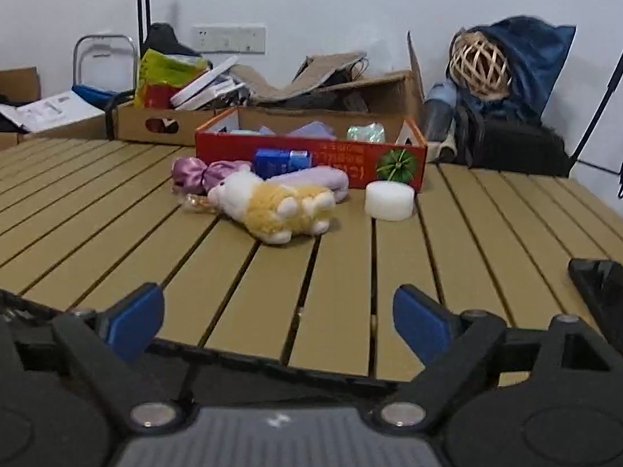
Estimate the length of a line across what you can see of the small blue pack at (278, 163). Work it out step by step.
Real size ≈ 7.7 cm
Endpoints: (252, 163), (311, 163)
Size in the image = 311 - 252 = 59 px
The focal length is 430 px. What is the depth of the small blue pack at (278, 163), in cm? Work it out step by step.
Depth = focal length * real size / size in the image = 430 * 7.7 / 59 = 56.1 cm
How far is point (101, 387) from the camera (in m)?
0.061
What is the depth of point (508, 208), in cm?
52.3
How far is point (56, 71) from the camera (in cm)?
147.2
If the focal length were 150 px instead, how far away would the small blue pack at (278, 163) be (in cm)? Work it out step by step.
Depth = focal length * real size / size in the image = 150 * 7.7 / 59 = 19.6 cm
